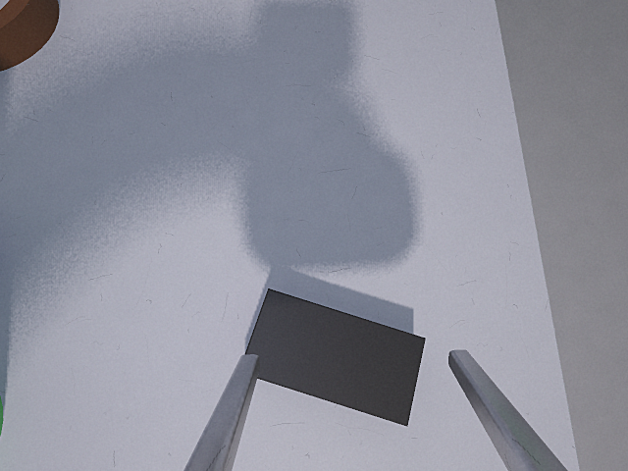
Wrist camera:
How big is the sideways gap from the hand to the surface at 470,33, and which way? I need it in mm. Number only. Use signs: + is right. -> +103
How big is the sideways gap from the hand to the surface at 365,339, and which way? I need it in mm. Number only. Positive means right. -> +10
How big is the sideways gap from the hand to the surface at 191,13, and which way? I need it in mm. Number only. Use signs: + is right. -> -107
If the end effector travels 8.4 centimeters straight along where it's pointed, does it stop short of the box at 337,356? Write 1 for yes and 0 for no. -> 0
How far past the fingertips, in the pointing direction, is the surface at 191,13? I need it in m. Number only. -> 0.179
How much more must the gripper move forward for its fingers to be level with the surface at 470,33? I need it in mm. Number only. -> 190
